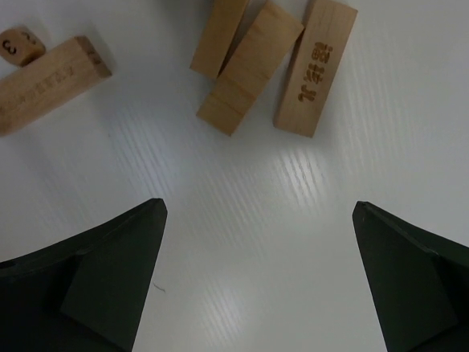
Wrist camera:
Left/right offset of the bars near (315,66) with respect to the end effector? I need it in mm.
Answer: 33 millimetres to the right
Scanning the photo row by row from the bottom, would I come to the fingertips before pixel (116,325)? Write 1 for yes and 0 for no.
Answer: 0
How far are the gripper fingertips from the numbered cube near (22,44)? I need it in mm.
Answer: Approximately 152 millimetres
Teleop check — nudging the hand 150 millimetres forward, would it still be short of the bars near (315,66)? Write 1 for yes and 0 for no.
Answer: 0
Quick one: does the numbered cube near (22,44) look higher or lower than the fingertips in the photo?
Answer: Higher
